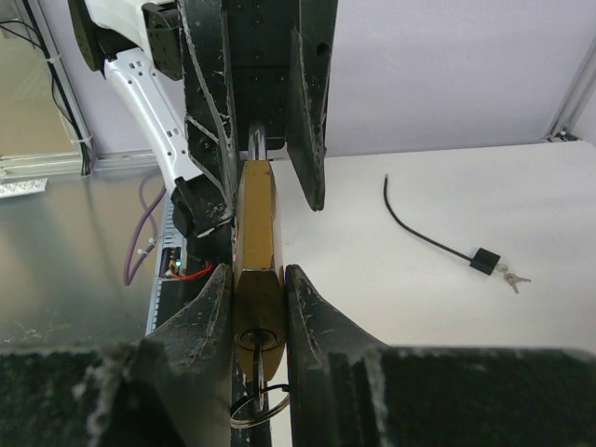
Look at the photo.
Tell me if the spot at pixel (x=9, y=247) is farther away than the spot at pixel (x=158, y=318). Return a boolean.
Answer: True
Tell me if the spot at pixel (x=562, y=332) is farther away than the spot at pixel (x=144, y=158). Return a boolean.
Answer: False
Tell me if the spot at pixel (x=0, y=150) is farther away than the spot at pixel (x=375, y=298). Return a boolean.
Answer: True
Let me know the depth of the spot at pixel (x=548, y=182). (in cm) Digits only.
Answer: 77.3
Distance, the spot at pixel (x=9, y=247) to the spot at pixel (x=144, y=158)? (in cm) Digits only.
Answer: 30.0
